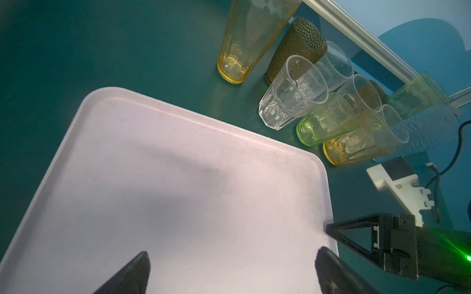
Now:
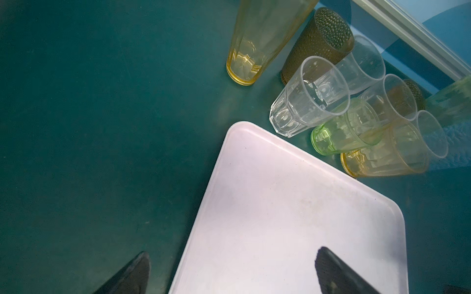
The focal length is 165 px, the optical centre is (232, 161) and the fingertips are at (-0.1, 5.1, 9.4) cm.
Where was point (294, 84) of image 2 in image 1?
[280, 81]
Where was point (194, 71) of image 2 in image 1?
[188, 69]
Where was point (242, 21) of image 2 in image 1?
[232, 26]
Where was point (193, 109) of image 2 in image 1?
[189, 103]
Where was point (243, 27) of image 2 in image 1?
[233, 32]
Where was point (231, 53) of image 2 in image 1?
[222, 55]
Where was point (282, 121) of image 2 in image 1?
[270, 115]
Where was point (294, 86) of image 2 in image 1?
[280, 82]
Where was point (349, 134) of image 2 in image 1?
[329, 124]
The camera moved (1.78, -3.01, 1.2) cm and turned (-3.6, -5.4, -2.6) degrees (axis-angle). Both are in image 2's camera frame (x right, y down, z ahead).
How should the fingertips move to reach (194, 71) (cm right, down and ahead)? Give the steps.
Same point in image 1: (188, 69)
Lens distortion: small, but non-square pixels can throw off triangulation
Depth by eye ≈ 25.5 cm
Right of the camera ≈ -5.8 cm
Down from the camera ≈ -13.1 cm
From the fingertips = (right, down, depth) − fingertips = (-5.8, -13.1, 25.5) − (-0.1, 5.1, 9.4) = (-5.7, -18.2, 16.1) cm
Between the fingers? no
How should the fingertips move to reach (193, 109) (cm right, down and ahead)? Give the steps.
Same point in image 1: (189, 103)
Lens distortion: small
Corrected for the turn = (189, 103) rotated by (3.6, 5.4, 2.6) degrees = (207, 91)
Shift in y = 91 − 109 = -18 px
Pixels from centre = 91 − 161 = -70 px
Depth = (focal length × move down − pixels from centre × move ahead) / shift = (165 × (-3.01) − (-70) × 1.2) / (-18) = (-496.65 − (-84)) / (-18) = -412.65 / (-18) = 22.9 cm
Right of the camera ≈ -5.4 cm
Down from the camera ≈ -6.7 cm
From the fingertips = (right, down, depth) − fingertips = (-5.4, -6.7, 22.9) − (-0.1, 5.1, 9.4) = (-5.3, -11.8, 13.5) cm
Between the fingers? no
